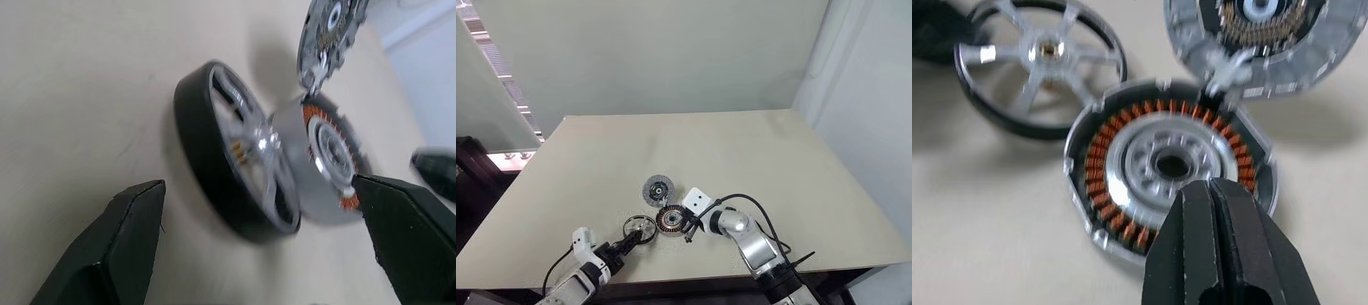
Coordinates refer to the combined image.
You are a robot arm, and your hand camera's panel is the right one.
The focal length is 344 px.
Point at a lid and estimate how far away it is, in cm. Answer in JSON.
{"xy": [1268, 6], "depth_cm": 16.2}
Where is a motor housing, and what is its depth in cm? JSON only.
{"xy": [1173, 162], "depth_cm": 15.8}
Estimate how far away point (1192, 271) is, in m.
0.063
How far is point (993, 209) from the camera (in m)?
0.156
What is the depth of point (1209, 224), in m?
0.074
